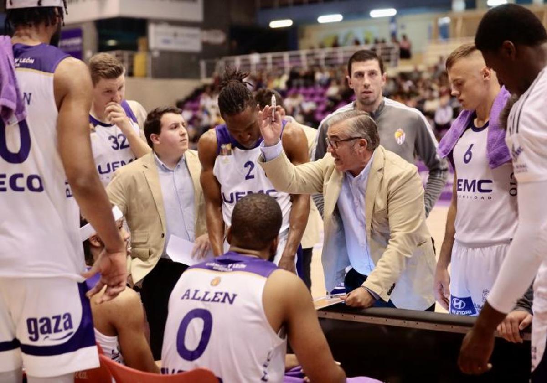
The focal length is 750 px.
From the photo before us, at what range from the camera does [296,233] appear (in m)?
4.67

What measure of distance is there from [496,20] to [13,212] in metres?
1.68

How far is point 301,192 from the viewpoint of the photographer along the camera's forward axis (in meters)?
4.32

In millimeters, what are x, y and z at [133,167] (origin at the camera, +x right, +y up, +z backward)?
(-904, 157, -4816)

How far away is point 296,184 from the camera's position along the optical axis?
4.22 meters

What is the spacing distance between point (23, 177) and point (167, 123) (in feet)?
7.87

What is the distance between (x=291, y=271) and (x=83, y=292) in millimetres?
2133

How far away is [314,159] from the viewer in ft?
17.7

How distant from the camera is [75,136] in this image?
2.51 metres

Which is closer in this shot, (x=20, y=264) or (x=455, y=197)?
(x=20, y=264)

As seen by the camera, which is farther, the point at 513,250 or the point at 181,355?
the point at 181,355

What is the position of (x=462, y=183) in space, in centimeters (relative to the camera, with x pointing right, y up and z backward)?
(98, 4, -386)

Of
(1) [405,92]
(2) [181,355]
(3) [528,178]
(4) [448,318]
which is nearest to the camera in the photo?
(3) [528,178]

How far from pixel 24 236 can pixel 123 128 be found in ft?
8.43

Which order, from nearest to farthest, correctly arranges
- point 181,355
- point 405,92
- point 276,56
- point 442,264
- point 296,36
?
point 181,355 → point 442,264 → point 405,92 → point 276,56 → point 296,36

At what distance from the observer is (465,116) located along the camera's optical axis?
3941 millimetres

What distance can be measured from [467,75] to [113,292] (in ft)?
6.92

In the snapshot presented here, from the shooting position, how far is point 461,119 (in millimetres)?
3961

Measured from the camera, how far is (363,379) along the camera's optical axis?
10.5 ft

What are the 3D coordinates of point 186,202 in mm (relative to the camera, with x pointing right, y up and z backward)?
(-566, -73, -4867)

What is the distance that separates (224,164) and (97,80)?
1.07m

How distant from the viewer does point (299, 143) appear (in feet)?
15.5

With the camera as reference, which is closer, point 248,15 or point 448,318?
point 448,318
